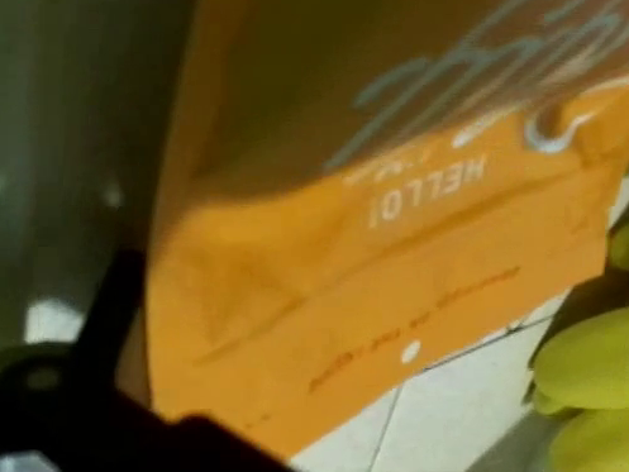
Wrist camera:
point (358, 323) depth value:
18.2 cm
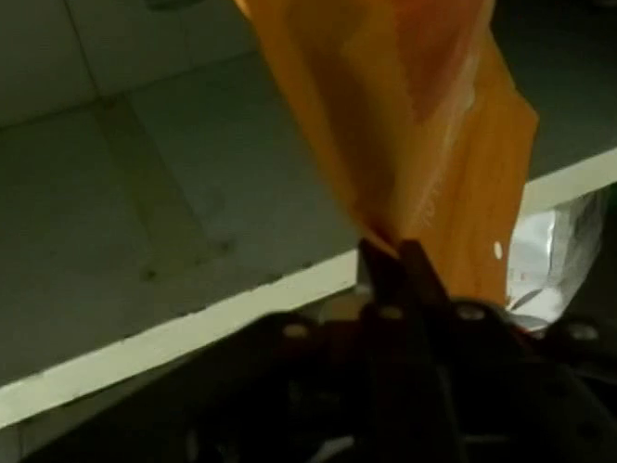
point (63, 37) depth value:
58.3 cm
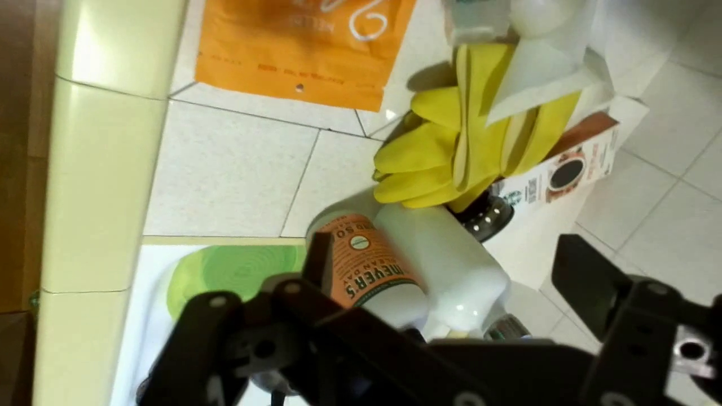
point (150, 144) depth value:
26.3 cm
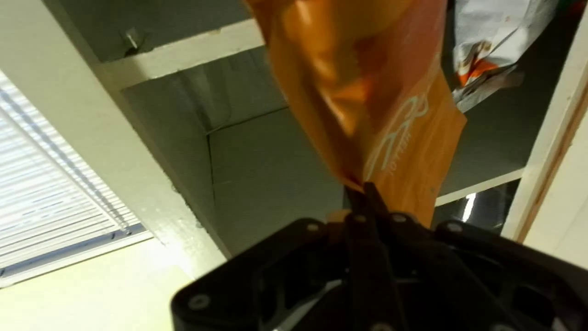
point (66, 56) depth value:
21.5 cm
